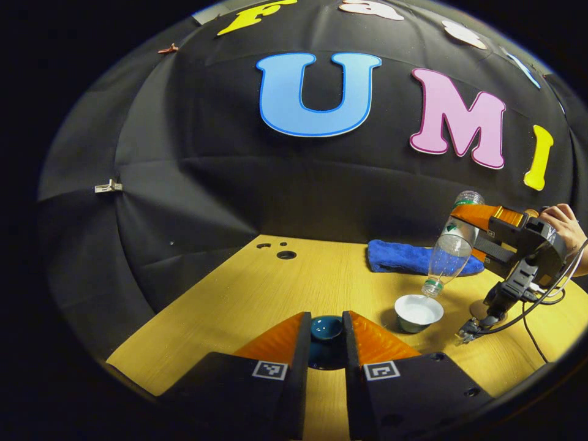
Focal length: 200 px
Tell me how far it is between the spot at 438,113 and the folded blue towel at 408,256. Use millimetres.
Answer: approx 468 mm
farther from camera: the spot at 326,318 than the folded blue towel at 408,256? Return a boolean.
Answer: false
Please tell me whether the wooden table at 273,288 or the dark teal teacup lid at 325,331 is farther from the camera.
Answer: Looks like the wooden table.
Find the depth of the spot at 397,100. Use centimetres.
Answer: Maybe 36.7 cm.
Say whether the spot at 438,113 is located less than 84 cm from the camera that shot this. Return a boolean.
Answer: true
